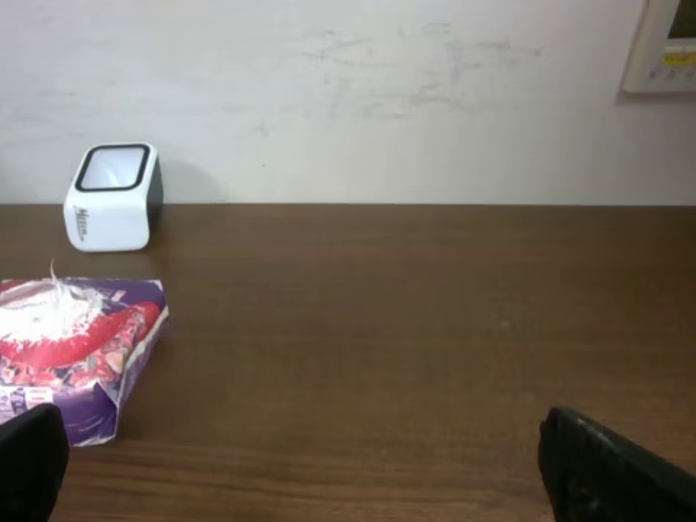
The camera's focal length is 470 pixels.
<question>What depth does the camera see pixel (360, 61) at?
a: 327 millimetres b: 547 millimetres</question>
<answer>b</answer>
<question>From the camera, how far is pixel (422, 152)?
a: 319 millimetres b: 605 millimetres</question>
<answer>b</answer>
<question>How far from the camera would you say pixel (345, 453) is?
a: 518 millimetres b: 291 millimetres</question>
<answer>b</answer>
